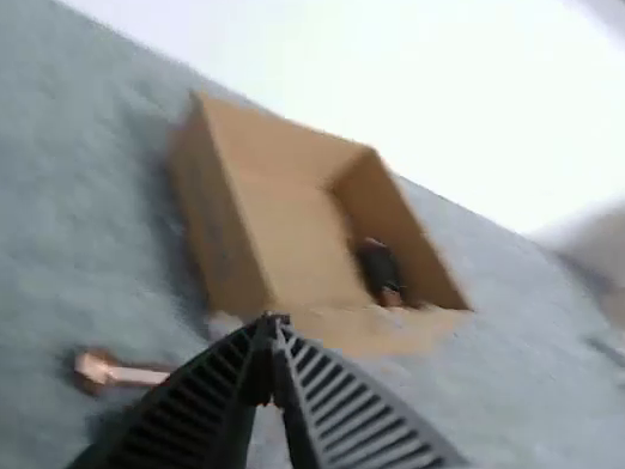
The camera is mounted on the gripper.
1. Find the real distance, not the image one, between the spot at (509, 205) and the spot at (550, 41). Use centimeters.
17.6 cm.
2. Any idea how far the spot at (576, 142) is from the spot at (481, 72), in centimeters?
13.5 cm.
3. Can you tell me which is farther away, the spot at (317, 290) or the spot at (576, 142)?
The spot at (576, 142).
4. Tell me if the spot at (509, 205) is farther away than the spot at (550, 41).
Yes.
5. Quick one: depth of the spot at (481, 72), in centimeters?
46.5 cm.
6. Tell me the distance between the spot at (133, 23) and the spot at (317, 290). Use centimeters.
24.1 cm.
